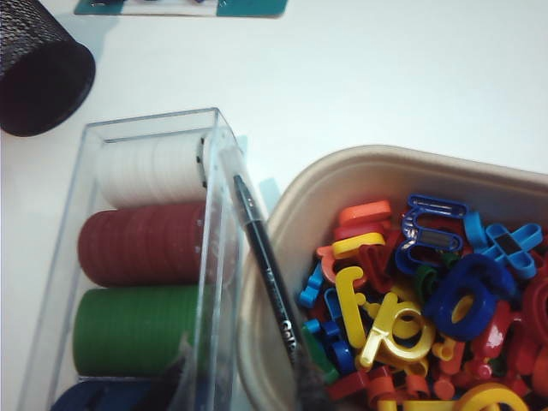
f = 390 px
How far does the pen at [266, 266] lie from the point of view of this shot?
That's 0.139 metres.
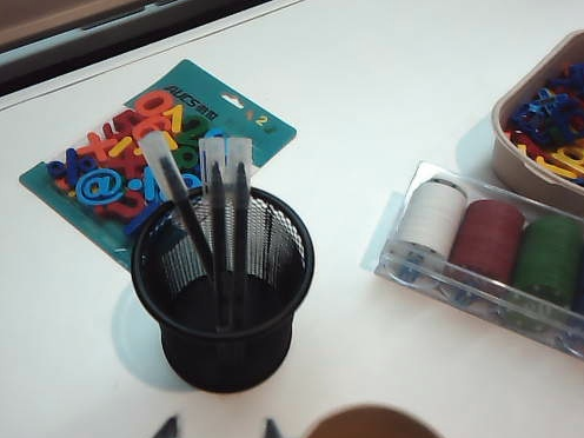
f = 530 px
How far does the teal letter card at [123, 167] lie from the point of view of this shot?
That's 0.396 metres.
